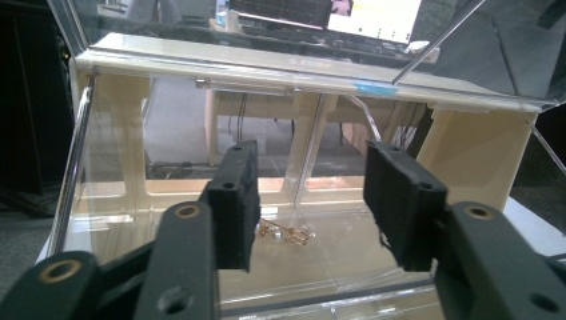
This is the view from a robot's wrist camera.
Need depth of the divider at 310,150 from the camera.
~22.7 cm.
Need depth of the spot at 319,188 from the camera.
~26.2 cm.
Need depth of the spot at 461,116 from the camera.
~24.2 cm.
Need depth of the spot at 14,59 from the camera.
~93.0 cm.
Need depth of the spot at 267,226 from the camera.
~23.2 cm.
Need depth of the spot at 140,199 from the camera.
~21.2 cm.
